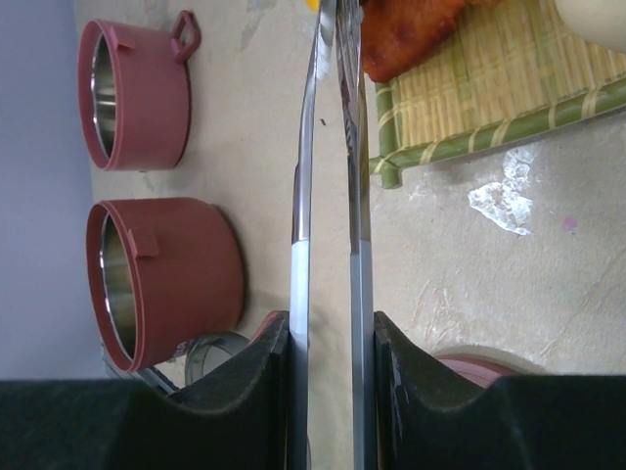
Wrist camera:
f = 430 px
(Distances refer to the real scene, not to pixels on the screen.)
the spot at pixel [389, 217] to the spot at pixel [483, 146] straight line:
77 mm
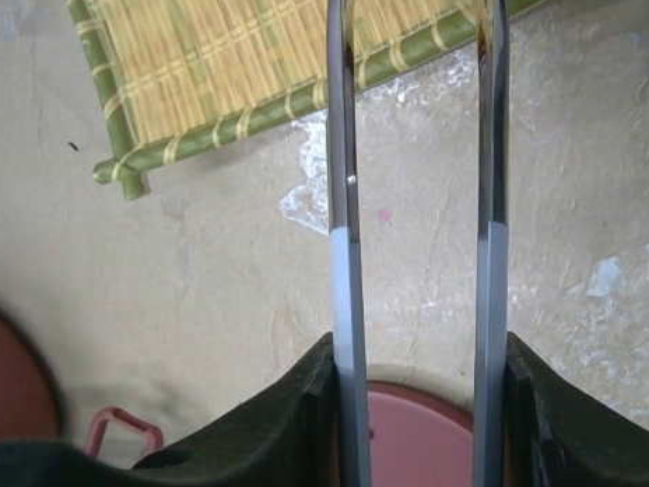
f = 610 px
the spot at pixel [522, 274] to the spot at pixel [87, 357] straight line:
264 mm
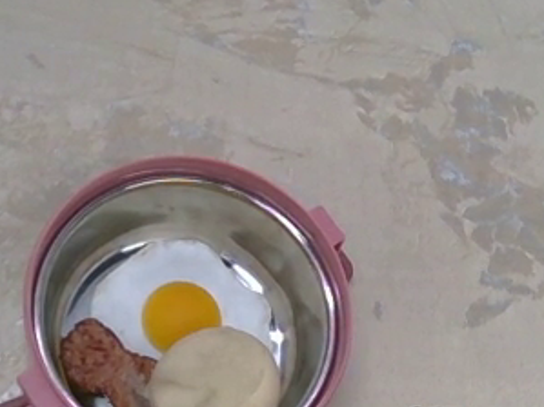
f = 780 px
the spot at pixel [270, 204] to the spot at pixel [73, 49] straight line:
170 mm
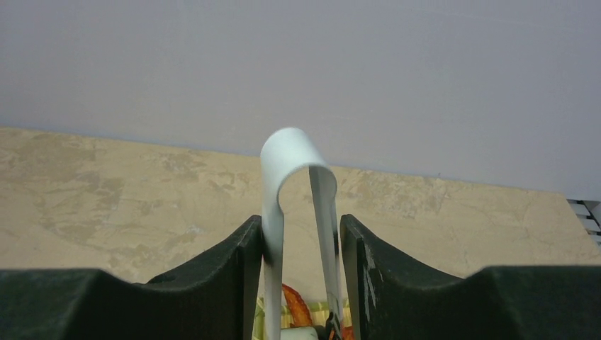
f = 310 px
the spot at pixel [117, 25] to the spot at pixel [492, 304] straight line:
438 mm
